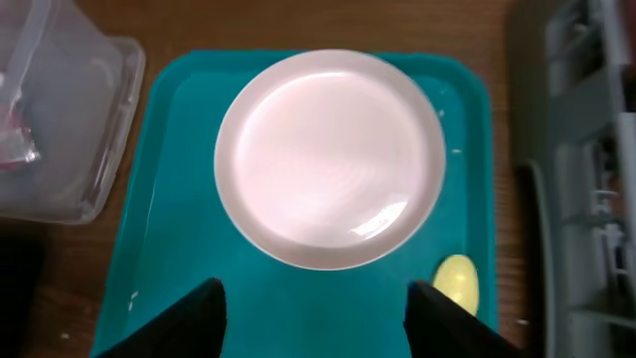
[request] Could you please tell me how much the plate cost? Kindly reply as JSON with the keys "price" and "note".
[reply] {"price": null, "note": "The price can't be told from the photo."}
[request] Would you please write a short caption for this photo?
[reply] A pale plate and a small yellow object rest on a teal tray, seen from above between two dark gripper fingers.
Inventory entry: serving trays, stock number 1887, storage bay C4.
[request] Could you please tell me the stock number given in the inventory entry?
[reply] The stock number in the entry is 1887.
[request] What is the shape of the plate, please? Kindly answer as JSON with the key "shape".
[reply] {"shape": "round"}
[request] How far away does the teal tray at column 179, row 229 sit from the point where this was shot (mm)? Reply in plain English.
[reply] Looking through the camera, the teal tray at column 179, row 229 is about 281 mm away.
